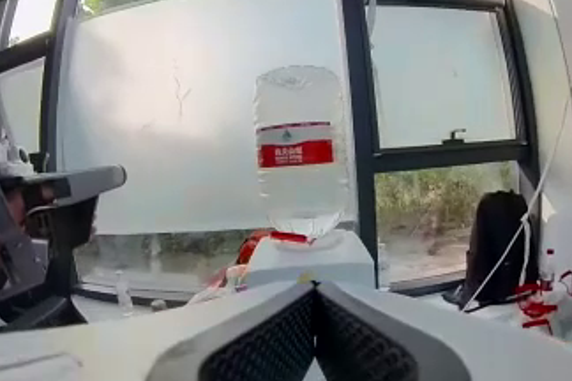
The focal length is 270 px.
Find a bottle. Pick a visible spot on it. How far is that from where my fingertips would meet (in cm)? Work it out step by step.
Where the fingertips would meet: at (304, 278), depth ≈ 10.7 cm
Bottle: at (299, 101), depth ≈ 61.5 cm
Ahead = object depth − fingertip depth = 61.5 − 10.7 = 50.8 cm
Right of the fingertips ≈ -4.5 cm
Down from the fingertips ≈ -17.3 cm
Distance = √(ahead² + right² + down²) = √(50.8² + (-4.5)² + (-17.3)²) = 53.9 cm
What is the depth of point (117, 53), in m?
1.191
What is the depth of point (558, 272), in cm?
90.0
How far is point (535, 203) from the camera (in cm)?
112.4
